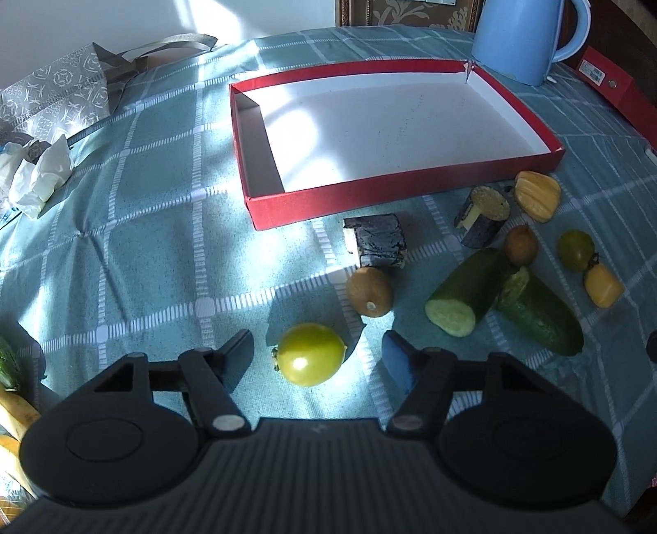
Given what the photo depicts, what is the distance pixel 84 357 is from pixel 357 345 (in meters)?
0.196

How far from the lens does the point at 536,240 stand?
0.186 meters

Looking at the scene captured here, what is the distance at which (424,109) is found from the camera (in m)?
0.292

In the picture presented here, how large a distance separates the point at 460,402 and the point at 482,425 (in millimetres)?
115

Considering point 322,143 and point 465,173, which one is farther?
point 322,143

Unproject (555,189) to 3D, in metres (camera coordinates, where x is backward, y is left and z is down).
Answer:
(-0.210, -0.214, -0.064)

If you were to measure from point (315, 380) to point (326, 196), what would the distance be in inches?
4.57

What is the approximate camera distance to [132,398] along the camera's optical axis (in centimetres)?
6.3

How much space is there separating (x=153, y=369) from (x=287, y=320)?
0.339ft

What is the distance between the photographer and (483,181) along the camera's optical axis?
0.233 m

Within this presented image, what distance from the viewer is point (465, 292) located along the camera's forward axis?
159 millimetres

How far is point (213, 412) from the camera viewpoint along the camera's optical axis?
2.58 inches

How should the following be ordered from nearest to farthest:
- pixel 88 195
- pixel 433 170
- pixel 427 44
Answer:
pixel 433 170 < pixel 88 195 < pixel 427 44

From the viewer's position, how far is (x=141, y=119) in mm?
314

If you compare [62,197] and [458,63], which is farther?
[458,63]

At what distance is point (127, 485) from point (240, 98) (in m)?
0.337

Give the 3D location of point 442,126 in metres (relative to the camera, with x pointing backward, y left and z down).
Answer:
(-0.278, -0.128, -0.139)

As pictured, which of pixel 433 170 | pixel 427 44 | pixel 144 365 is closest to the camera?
pixel 144 365

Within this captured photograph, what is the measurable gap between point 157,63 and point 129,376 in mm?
618

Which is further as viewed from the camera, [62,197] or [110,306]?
[62,197]

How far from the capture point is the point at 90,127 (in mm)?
313

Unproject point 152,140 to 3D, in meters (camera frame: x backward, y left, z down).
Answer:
(-0.287, 0.185, -0.134)

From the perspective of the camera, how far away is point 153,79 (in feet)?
1.247
